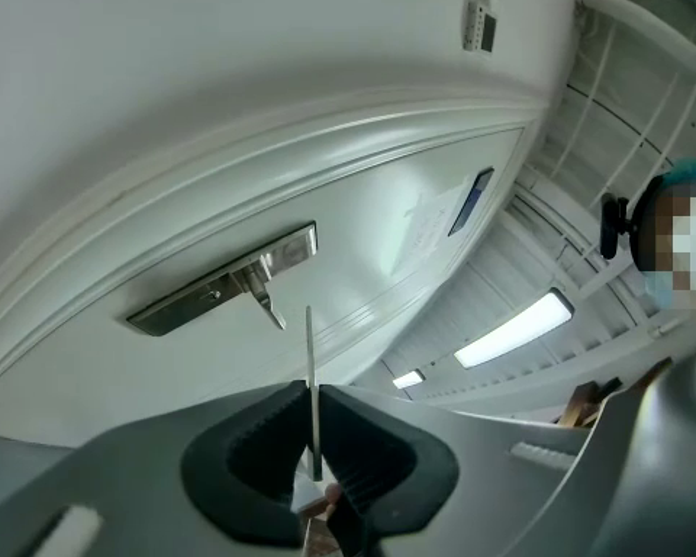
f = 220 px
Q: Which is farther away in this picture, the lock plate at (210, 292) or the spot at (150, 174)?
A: the lock plate at (210, 292)
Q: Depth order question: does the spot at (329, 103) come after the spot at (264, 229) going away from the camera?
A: no
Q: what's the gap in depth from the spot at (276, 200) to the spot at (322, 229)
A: approximately 4.3 inches
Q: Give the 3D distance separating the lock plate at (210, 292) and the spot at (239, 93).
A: approximately 10.6 inches
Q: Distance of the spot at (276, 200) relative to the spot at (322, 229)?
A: approximately 4.8 inches
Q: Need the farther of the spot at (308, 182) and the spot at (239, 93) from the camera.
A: the spot at (308, 182)
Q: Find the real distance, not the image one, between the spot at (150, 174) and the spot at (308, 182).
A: approximately 7.3 inches
